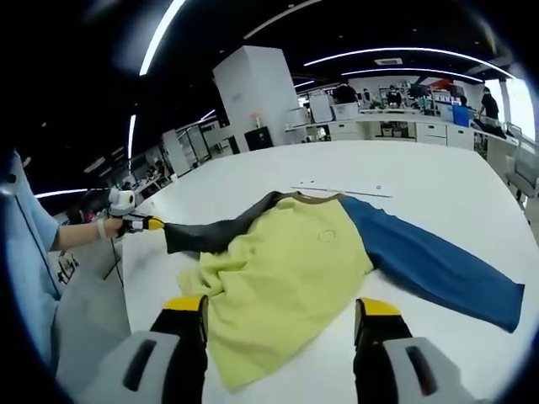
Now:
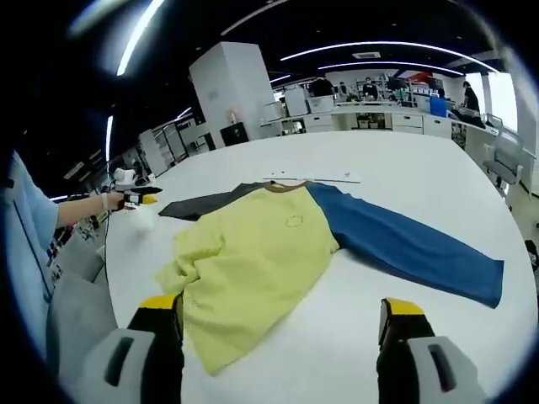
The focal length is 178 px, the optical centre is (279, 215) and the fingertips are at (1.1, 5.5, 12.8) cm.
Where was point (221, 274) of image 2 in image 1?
[247, 289]
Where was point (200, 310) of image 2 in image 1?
[223, 325]
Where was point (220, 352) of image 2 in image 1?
[241, 370]
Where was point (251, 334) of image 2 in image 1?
[276, 354]
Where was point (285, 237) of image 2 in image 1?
[316, 253]
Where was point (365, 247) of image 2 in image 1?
[400, 269]
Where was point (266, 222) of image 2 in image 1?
[297, 236]
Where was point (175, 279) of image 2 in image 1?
[199, 288]
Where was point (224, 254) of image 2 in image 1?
[252, 267]
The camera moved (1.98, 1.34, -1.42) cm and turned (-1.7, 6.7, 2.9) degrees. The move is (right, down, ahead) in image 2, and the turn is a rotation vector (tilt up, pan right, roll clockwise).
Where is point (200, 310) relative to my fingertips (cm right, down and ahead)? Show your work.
Same point in image 1: (223, 325)
Lens distortion: too large to triangulate
Estimated depth: about 19.7 cm
Right of the camera: about -10.6 cm
Down from the camera: about 12.8 cm
From the fingertips = (right, down, depth) - fingertips = (-10.6, 12.8, 19.7) - (1.1, 5.5, 12.8) = (-11.7, 7.3, 6.9) cm
Would closing now pinch that exact spot? no
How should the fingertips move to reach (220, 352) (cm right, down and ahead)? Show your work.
Same point in image 1: (241, 370)
Lens distortion: too large to triangulate
Estimated depth: about 15.6 cm
Right of the camera: about -7.0 cm
Down from the camera: about 16.3 cm
From the fingertips = (right, down, depth) - fingertips = (-7.0, 16.3, 15.6) - (1.1, 5.5, 12.8) = (-8.1, 10.8, 2.8) cm
Would closing now pinch that exact spot? no
